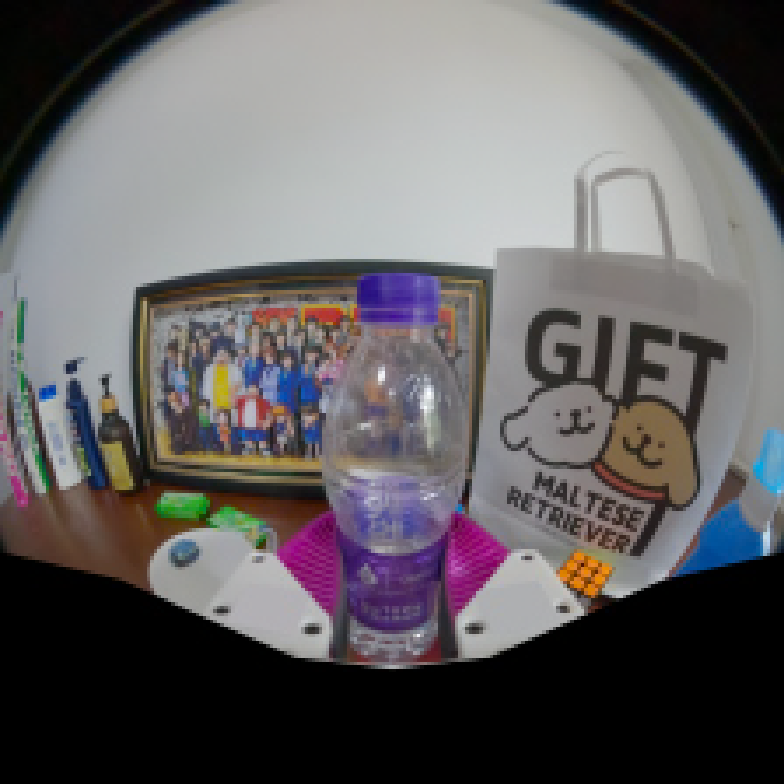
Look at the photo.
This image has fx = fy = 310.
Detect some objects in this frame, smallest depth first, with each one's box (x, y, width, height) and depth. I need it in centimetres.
1. orange puzzle cube: [560, 550, 52, 48]; 20.1 cm
2. green candy packet: [154, 494, 56, 28]; 32.6 cm
3. framed group photo: [133, 262, 361, 235]; 41.1 cm

